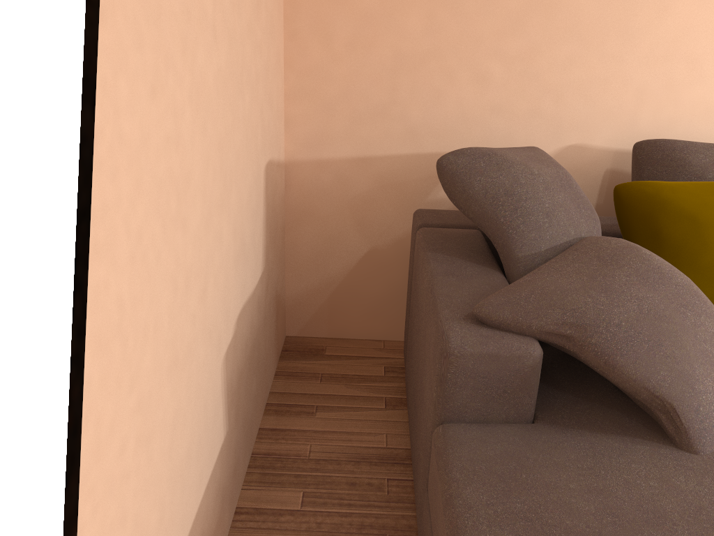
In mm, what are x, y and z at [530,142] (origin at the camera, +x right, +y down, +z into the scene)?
(776, -561, 2758)

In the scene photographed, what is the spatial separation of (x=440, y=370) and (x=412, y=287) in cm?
92

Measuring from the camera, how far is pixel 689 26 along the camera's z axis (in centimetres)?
257

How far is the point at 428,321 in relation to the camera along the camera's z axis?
5.90ft

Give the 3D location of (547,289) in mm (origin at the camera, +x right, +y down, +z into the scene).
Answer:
(504, 56, 1640)

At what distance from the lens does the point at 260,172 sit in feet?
7.24

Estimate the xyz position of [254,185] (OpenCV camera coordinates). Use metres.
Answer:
(-0.35, -0.28, 2.11)

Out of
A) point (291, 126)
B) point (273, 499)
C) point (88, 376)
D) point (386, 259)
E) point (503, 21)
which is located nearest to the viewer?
point (88, 376)

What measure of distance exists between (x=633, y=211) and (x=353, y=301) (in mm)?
1361

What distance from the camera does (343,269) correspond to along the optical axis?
3003 mm

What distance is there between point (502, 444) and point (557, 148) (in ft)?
5.54

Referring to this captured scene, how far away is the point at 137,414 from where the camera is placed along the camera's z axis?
3.56 feet

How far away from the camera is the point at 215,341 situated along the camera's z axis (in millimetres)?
1640

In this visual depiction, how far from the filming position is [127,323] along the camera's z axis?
102 cm

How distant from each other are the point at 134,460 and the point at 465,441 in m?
0.78

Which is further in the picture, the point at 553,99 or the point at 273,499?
the point at 553,99

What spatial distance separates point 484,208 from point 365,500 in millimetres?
1043

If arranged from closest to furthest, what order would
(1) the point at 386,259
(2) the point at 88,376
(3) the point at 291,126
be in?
(2) the point at 88,376 → (3) the point at 291,126 → (1) the point at 386,259

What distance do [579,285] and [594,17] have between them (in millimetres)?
1479

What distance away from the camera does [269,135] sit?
93.3 inches

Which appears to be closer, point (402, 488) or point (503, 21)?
point (402, 488)

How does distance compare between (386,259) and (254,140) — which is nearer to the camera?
(254,140)

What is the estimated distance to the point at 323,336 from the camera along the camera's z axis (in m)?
3.14
